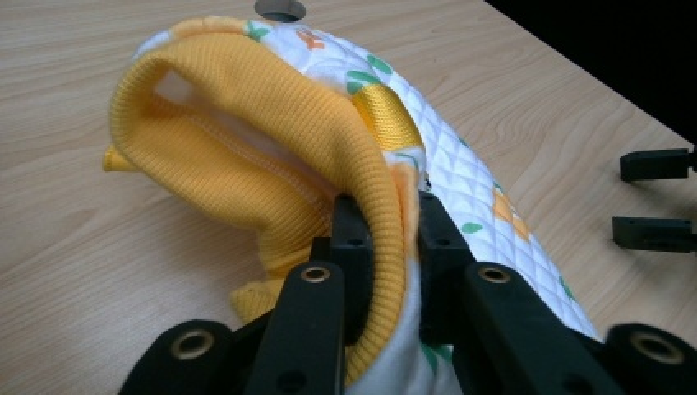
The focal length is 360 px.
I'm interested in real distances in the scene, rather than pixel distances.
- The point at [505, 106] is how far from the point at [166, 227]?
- Approximately 28.9 centimeters.
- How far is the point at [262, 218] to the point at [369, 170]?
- Straight line: 4.4 centimeters.
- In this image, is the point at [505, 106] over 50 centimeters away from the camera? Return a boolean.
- False
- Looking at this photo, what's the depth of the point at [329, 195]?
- Roughly 11.6 centimeters.
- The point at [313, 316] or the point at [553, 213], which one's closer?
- Pretty sure it's the point at [313, 316].
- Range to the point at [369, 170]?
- It's 8.6 centimeters away.
